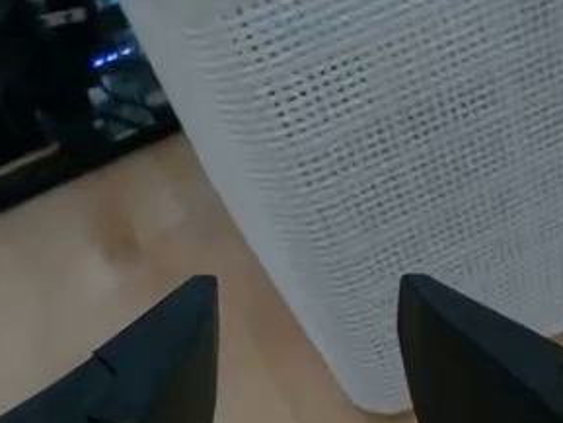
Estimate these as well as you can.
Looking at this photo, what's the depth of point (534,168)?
around 25.3 centimetres

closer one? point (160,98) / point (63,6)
point (63,6)

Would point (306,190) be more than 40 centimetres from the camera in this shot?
nope

